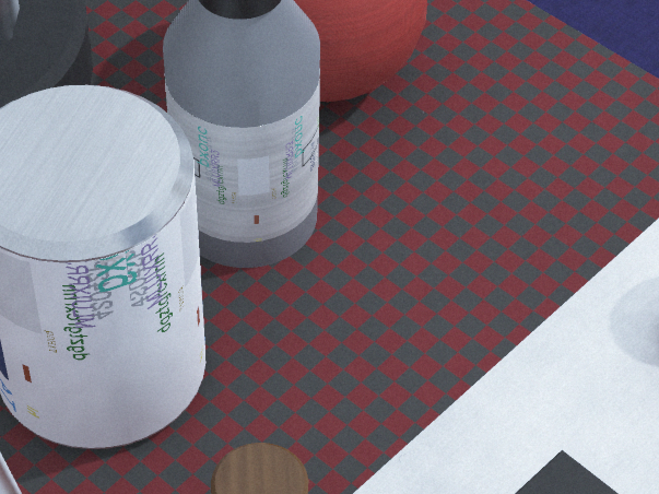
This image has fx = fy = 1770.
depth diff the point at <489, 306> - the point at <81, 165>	10.7cm
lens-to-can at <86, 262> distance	53.3cm
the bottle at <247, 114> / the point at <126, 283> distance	8.8cm
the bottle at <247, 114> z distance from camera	60.3cm
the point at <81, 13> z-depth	70.6cm
